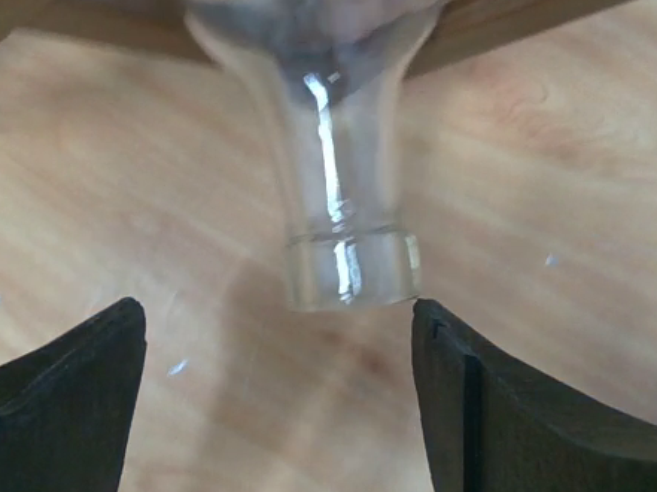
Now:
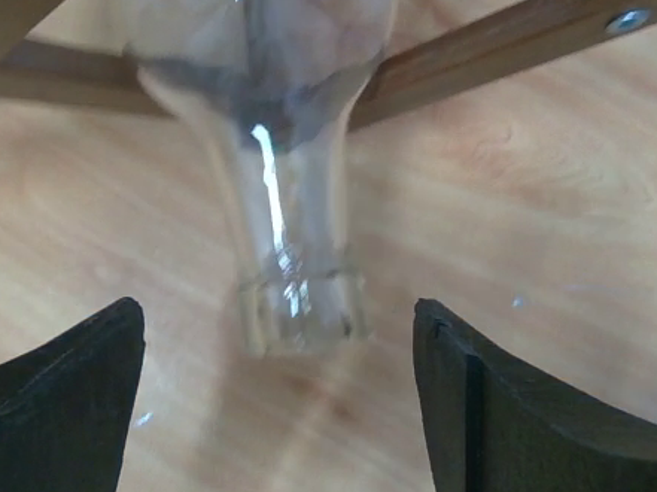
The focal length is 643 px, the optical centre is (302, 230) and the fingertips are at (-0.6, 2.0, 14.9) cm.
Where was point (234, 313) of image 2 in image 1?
[273, 267]
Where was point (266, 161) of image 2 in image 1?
[321, 118]
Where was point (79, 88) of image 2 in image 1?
[128, 28]
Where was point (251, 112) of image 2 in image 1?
[303, 67]
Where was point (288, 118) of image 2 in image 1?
[341, 74]
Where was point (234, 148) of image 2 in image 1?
[287, 104]
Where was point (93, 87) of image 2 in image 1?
[140, 27]
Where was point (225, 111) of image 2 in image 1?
[278, 64]
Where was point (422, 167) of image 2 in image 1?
[459, 125]
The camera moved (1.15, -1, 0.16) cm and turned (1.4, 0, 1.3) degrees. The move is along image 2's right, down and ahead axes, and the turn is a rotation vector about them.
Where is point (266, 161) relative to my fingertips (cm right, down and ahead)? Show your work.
Same point in image 1: (321, 118)
Lens distortion: small
With the camera's turn undone = (321, 118) rotated by (-1.4, 0, -1.3) degrees = (319, 134)
Disparity in x = 319 − 266 = 53 px
Pixels from centre = 319 − 302 = 17 px
Depth = (focal length × move right − pixels from centre × move ahead) ÷ disparity = (643 × 1.15 − 17 × 0.16) ÷ 53 = (739.45 − 2.72) ÷ 53 = 736.73 ÷ 53 = 13.9 cm
Right of the camera = (x − centre x) × depth ÷ focal length = (266 − 302) × 13.9 ÷ 643 = -0.8 cm
Down from the camera = (y − centre y) × depth ÷ focal length = (161 − 230) × 13.9 ÷ 643 = -1.5 cm
From the fingertips = (right, down, depth) − fingertips = (-0.8, -1.5, 13.9) − (-0.6, 2.0, 14.9) = (-0.2, -3.5, -1.0) cm
Between the fingers? no
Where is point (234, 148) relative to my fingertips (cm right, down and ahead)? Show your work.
Same point in image 1: (287, 104)
Lens distortion: small
With the camera's turn undone = (287, 104) rotated by (-1.4, 0, -1.3) degrees = (284, 121)
Disparity in x = 284 − 234 = 50 px
Pixels from centre = 284 − 302 = -18 px
Depth = (focal length × move right − pixels from centre × move ahead) ÷ disparity = (643 × 1.15 − (-18) × 0.16) ÷ 50 = (739.45 − (-2.88)) ÷ 50 = 742.33 ÷ 50 = 14.8 cm
Right of the camera = (x − centre x) × depth ÷ focal length = (234 − 302) × 14.8 ÷ 643 = -1.6 cm
Down from the camera = (y − centre y) × depth ÷ focal length = (148 − 230) × 14.8 ÷ 643 = -1.9 cm
From the fingertips = (right, down, depth) − fingertips = (-1.6, -1.9, 14.8) − (-0.6, 2.0, 14.9) = (-1.0, -3.9, -0.1) cm
Between the fingers? no
